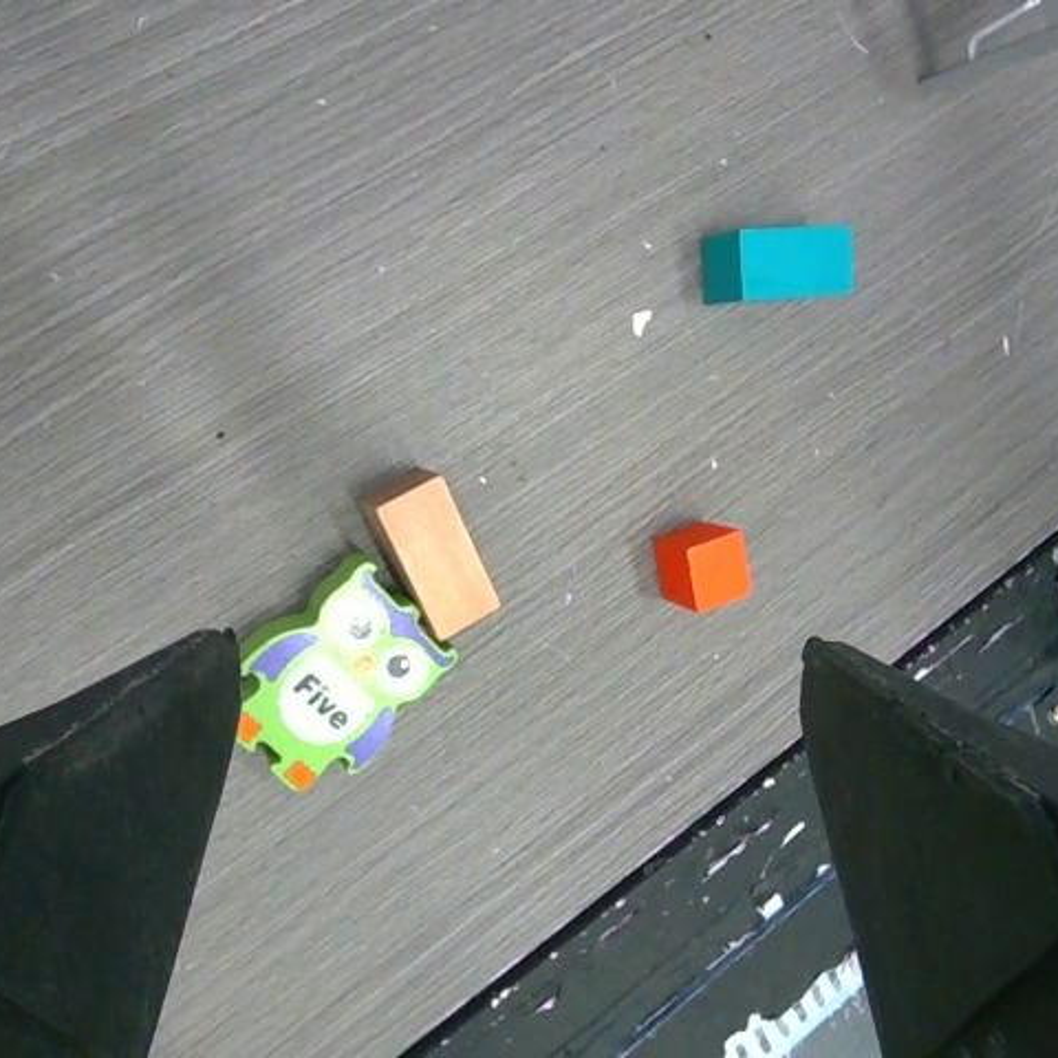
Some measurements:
Were the green owl and the orange brick at <706, 578> placed side by side, the wider one would be the green owl.
The green owl, when compared with the orange brick at <706, 578> in the photo, sits on the left.
For the green owl to get to the teal block at <763, 263>, it must be dragged across the image to the right.
